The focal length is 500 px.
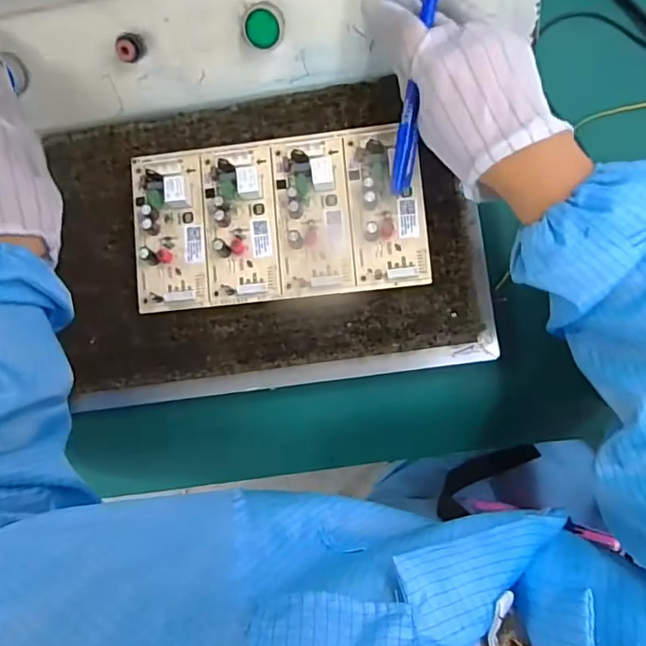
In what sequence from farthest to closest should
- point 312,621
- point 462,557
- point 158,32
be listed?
1. point 158,32
2. point 462,557
3. point 312,621

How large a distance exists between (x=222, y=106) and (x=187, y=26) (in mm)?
56

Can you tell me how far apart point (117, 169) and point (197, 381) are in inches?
7.17

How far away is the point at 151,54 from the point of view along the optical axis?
1.263ft

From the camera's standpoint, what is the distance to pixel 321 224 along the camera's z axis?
38.2 cm

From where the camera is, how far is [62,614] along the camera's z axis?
8.38 inches

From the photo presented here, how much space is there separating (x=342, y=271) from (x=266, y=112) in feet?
0.47

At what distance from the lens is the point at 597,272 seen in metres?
0.27

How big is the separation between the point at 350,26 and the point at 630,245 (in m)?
0.25

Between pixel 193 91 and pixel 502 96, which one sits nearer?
pixel 502 96

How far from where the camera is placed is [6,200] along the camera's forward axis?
35.4 cm

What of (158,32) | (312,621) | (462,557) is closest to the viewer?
(312,621)

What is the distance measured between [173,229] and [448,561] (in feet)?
0.99

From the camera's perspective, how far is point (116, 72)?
39.3 centimetres

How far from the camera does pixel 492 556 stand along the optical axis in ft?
0.76

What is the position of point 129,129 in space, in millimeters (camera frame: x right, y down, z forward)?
(-155, -155, 414)

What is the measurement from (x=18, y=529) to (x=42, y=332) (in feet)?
0.45

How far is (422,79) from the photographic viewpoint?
1.006 ft

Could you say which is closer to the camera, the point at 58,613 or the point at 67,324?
the point at 58,613

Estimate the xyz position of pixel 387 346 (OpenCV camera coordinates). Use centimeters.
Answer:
(4.9, 1.8, 37.4)

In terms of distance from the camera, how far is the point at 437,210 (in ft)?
1.23

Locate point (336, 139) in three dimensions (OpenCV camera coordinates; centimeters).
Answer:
(1.0, -13.9, 38.7)

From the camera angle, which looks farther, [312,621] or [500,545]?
[500,545]
